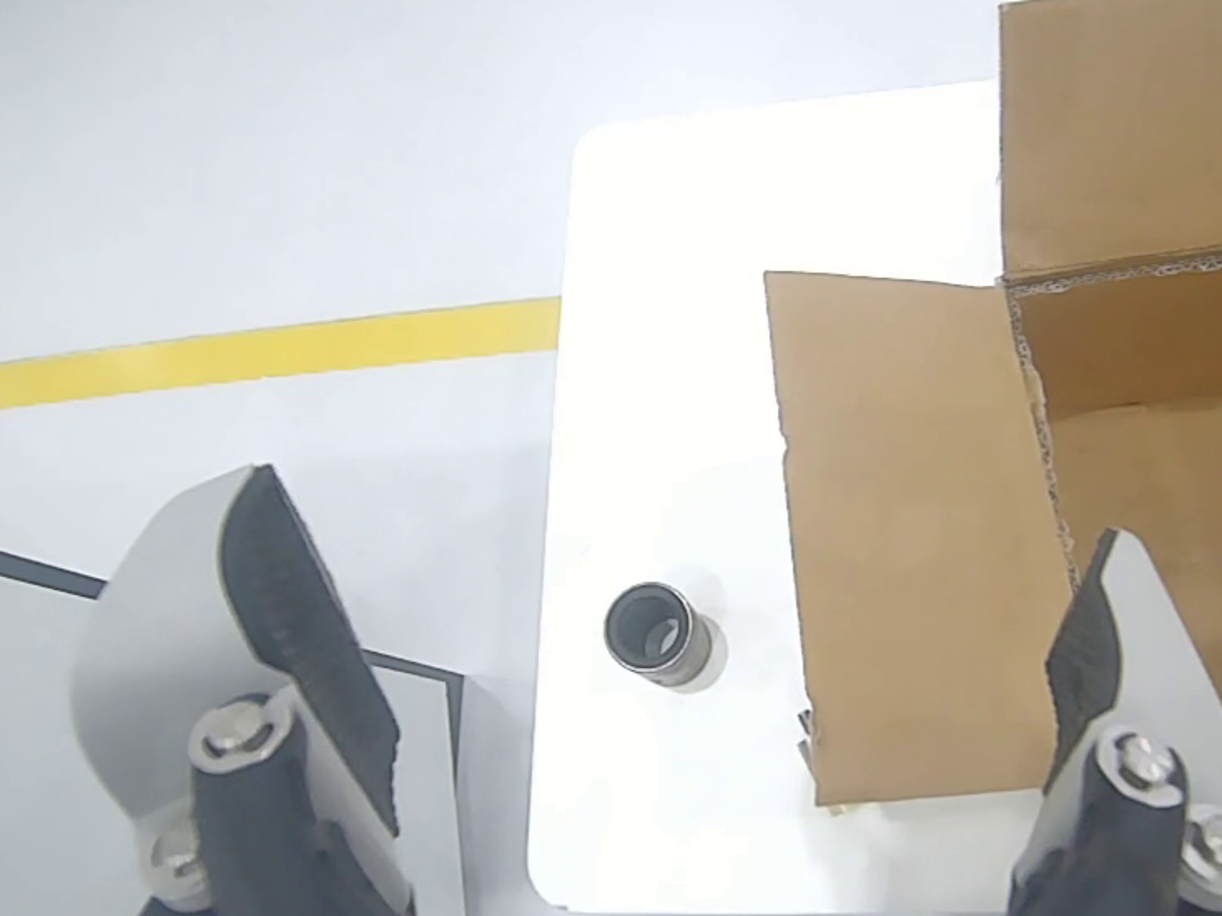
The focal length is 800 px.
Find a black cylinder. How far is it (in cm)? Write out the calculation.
Position in the image: (657, 634)
Edge pixels: (630, 669), (691, 603)
Apparent span = sqrt((691 - 630)**2 + (669 - 603)**2) = 90 px
True span ~ 4.9 cm
Depth = focal length * true span / apparent span = 800 * 4.9 / 90 = 43.6 cm
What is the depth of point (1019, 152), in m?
0.354
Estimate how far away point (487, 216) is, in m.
1.414
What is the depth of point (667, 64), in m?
1.489
